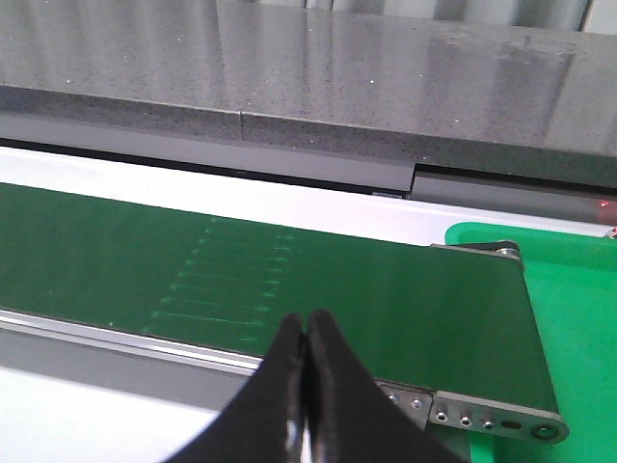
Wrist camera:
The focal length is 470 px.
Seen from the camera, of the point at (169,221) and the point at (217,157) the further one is the point at (217,157).
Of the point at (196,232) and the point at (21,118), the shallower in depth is the point at (196,232).
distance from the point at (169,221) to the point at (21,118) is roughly 37.6 cm
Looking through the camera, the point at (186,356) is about 33.2 cm away.
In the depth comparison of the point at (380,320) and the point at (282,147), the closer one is the point at (380,320).
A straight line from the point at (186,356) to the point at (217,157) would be 36.1 cm long.
